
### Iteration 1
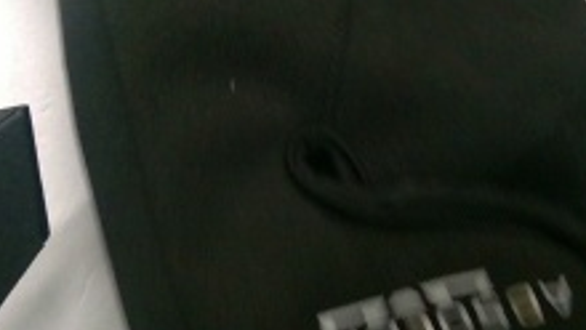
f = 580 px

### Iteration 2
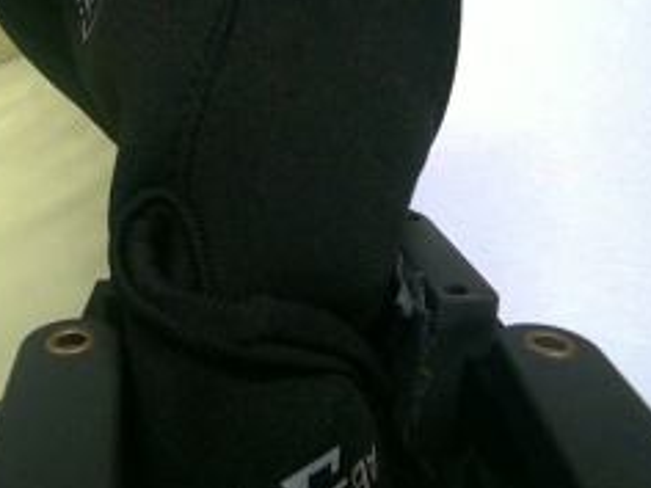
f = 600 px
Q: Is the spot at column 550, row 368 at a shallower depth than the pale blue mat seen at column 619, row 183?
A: yes
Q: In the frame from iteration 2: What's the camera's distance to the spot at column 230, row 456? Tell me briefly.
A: Around 7.2 cm.
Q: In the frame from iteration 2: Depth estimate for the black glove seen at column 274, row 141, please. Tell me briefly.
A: 8.1 cm, roughly.
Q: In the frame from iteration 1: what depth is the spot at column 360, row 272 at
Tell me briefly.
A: Estimated at 8.9 cm.
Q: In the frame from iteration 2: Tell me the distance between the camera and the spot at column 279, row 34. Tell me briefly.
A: It's 8.2 cm away.
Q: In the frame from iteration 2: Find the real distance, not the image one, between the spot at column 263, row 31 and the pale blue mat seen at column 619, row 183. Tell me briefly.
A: approx 25.1 cm
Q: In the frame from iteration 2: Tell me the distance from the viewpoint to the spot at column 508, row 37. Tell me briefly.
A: About 31.6 cm from the camera.
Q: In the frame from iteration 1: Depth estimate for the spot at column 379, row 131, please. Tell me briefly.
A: Roughly 9.8 cm from the viewpoint.
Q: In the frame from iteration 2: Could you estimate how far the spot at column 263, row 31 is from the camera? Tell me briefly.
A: About 8.2 cm.
